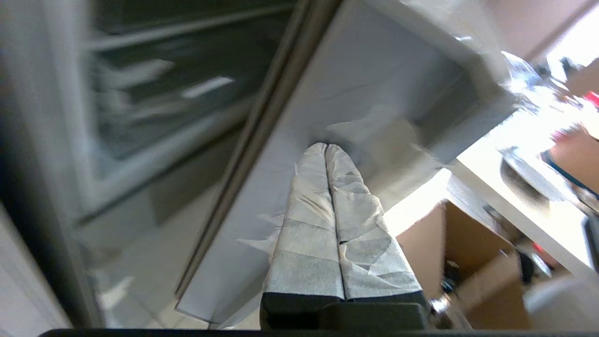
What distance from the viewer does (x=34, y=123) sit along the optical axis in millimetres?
245

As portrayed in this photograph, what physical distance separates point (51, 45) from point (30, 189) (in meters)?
0.169

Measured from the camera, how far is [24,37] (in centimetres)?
19.3

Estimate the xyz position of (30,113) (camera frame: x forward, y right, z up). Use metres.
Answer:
(0.236, -0.209, 0.045)

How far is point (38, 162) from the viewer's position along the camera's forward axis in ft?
0.911

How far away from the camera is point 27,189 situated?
11.70 inches

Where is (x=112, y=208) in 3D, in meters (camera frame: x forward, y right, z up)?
(0.407, -0.249, -0.049)

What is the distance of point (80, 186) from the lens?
1.114ft

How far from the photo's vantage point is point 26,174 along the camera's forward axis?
0.282m

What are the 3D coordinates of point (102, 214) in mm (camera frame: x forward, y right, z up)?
(400, -258, -56)

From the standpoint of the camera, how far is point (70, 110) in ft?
0.849

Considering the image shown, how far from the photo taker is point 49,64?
215mm

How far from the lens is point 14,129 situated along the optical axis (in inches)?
9.45
